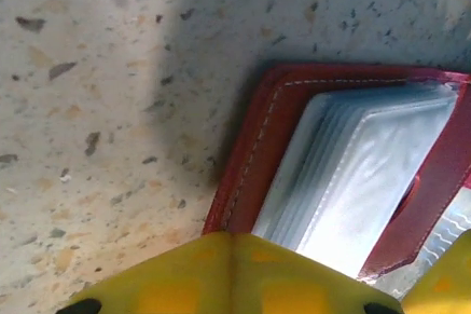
the red cover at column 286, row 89 depth (centimeters) = 8.2
the red cover lateral side vs the fingertips = right
